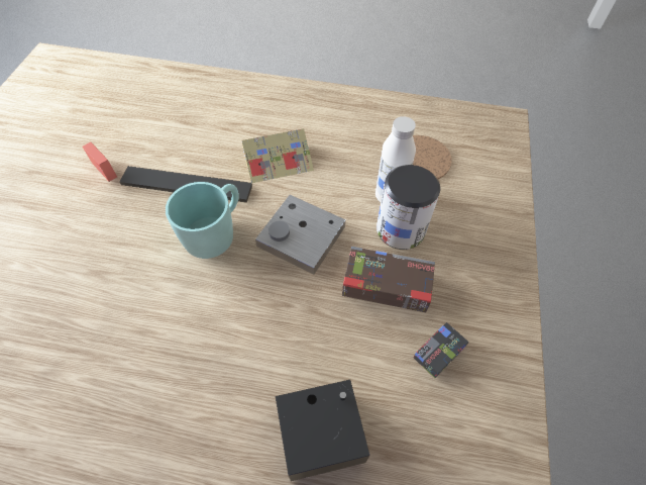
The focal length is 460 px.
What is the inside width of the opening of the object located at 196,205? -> 78mm
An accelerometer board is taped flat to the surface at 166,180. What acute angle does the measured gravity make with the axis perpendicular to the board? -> 0 deg
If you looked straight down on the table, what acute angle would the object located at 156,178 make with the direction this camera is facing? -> 81 deg
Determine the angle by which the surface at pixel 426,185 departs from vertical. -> 90 deg
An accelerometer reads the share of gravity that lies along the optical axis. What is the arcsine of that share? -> 57 deg
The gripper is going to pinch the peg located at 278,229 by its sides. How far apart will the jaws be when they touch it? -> 30mm
